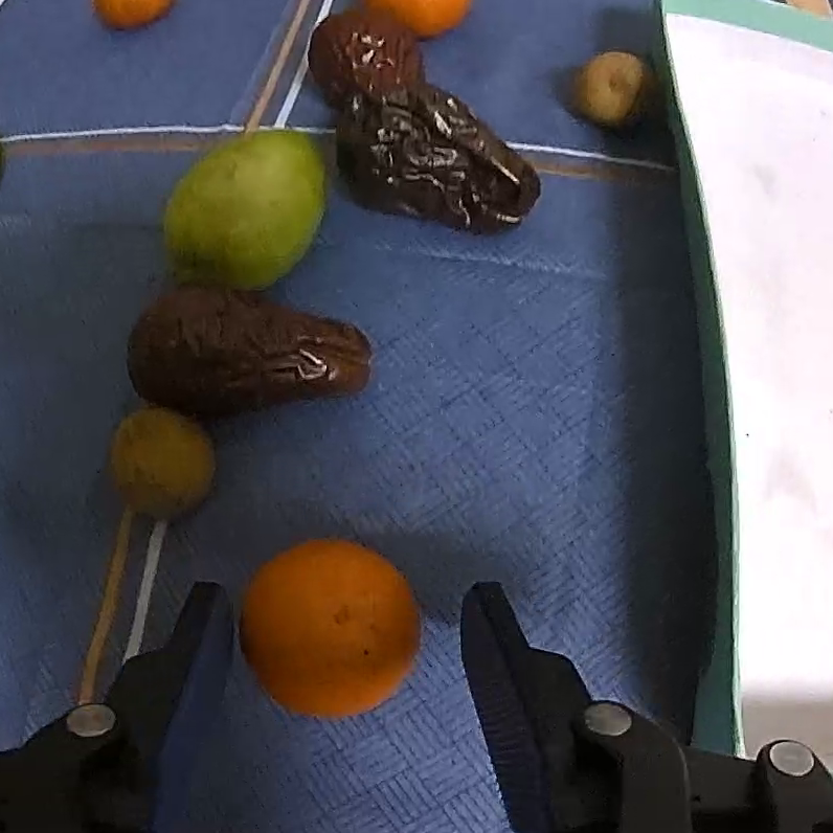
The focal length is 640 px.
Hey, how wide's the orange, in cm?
Around 3.4 cm
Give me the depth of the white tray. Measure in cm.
Around 12.7 cm
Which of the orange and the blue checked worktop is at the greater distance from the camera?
The blue checked worktop
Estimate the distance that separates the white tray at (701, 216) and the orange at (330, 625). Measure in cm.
Around 12.2 cm
